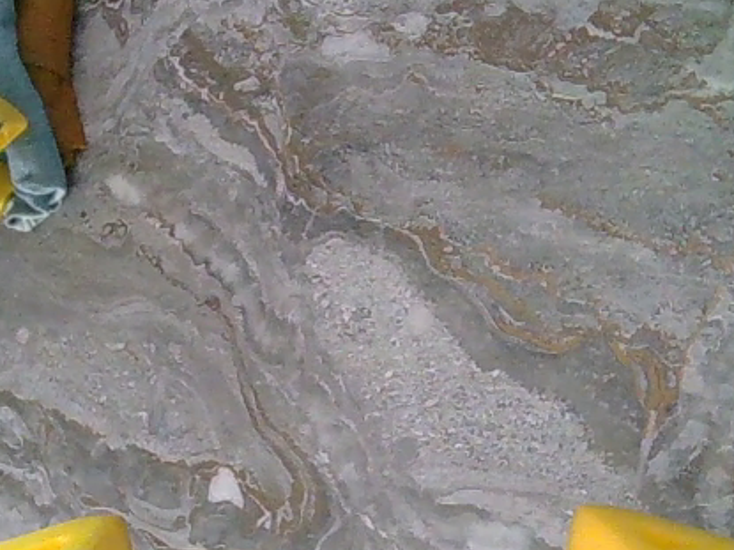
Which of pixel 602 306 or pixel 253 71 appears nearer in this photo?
pixel 602 306

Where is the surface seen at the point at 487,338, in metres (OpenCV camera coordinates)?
(0.048, 0.026, 0.279)

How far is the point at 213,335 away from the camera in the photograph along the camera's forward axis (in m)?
0.344

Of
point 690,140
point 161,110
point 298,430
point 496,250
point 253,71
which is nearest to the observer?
point 690,140

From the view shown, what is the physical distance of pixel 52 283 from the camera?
40.6 centimetres

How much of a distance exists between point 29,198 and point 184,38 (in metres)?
0.134

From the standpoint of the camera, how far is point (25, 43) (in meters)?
0.411

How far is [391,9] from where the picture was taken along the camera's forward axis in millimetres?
324

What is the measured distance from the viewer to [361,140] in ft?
1.052

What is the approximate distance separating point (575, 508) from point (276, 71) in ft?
0.803

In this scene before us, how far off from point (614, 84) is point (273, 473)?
220mm

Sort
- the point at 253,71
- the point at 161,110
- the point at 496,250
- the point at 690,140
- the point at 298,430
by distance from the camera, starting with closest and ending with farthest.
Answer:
the point at 690,140
the point at 496,250
the point at 298,430
the point at 253,71
the point at 161,110

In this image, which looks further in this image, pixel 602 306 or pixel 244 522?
pixel 244 522

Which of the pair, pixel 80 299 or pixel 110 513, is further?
pixel 80 299

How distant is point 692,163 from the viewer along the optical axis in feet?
0.831

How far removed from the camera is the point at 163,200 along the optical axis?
37.4 centimetres

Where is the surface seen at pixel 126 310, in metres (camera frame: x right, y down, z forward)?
(-0.132, 0.020, 0.375)

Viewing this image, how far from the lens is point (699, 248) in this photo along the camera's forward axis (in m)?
0.248

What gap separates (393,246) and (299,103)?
92 mm

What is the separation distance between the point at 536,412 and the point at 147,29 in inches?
12.11

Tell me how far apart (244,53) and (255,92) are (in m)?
0.025

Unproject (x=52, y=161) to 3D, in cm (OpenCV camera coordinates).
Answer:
(-18.6, -6.7, 40.1)

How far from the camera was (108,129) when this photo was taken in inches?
15.90
